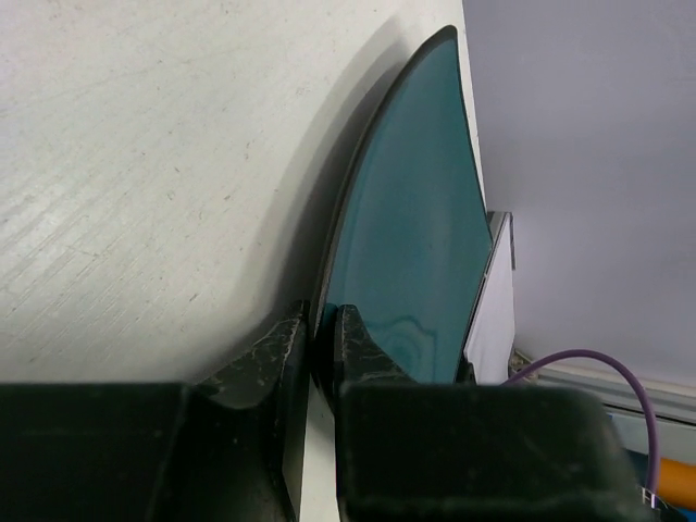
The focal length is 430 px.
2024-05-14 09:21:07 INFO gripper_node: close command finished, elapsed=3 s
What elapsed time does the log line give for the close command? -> The log line gives an elapsed time of 3 s.
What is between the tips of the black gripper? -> The edge of a teal plate with a dark rim is between the gripper's tips.
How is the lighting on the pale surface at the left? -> Fairly bright, with soft shadows
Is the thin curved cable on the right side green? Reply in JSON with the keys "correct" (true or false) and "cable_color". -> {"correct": false, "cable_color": "purple"}
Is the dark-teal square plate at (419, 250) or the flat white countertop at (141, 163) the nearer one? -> The flat white countertop.
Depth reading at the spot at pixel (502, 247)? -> 45.5cm.
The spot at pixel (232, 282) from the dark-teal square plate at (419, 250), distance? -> 11.8cm.
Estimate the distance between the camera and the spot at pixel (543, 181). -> 42.5cm.
